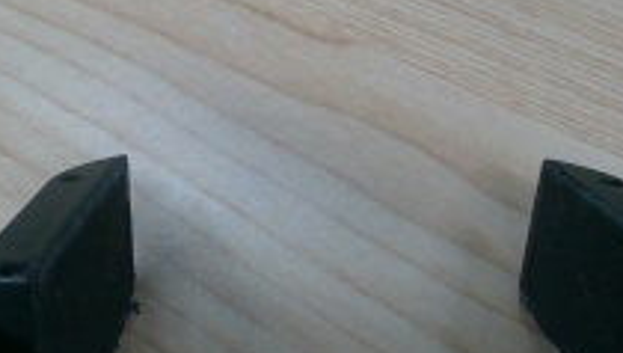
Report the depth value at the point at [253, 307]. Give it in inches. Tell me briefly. Maybe 4.2 inches.
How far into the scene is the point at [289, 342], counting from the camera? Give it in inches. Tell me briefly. I'd estimate 4.1 inches.
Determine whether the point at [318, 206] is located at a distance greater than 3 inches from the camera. yes
